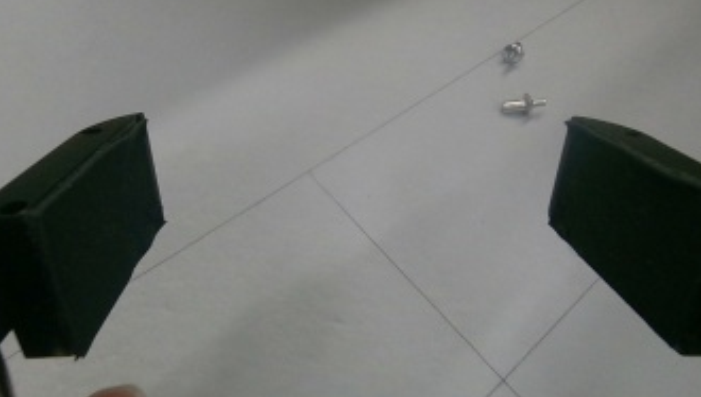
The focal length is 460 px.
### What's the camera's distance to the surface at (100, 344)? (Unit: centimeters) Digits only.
13.3

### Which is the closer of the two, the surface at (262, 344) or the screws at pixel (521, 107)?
surface at (262, 344)

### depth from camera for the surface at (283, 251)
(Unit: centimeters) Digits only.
15.4

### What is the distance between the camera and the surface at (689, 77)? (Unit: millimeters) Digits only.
221

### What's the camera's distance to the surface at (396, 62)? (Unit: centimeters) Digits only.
20.8

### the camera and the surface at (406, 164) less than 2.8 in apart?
No

